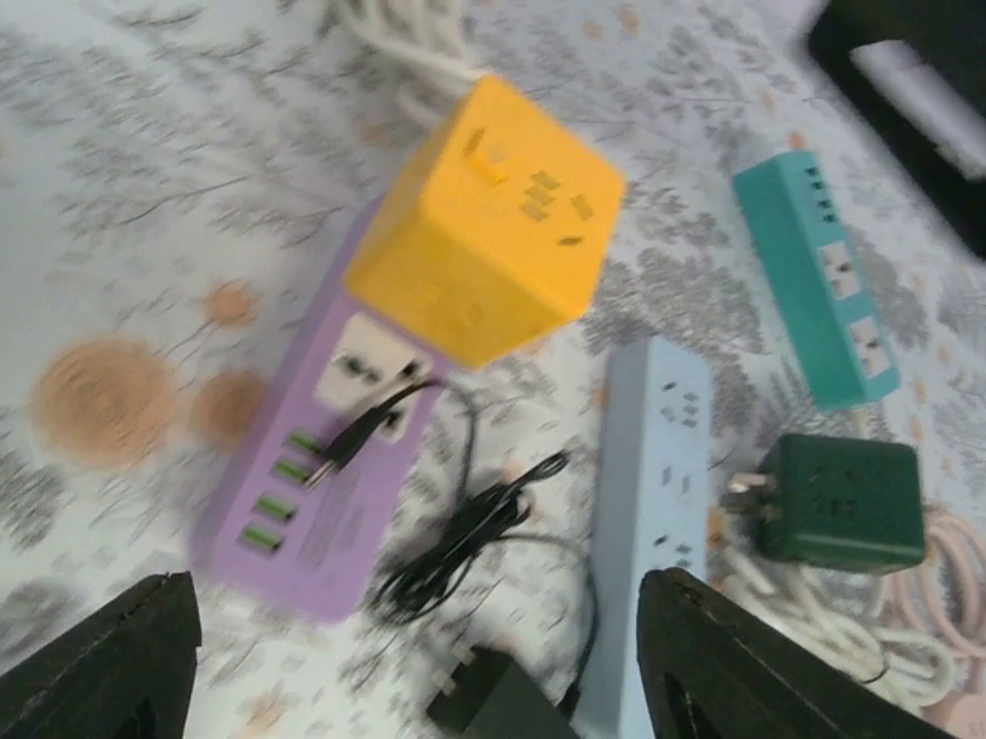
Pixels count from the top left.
1. Which way, left or right, is the wrong direction to pan the camera to centre the teal power strip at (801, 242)?
left
2. In the camera's view, shifting the gripper which way, left or right, would widen the sideways gap to the teal power strip?
left
3. If the screen darkens row by row starting at the top, which of the teal power strip or the plug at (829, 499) goes dark first?
the teal power strip
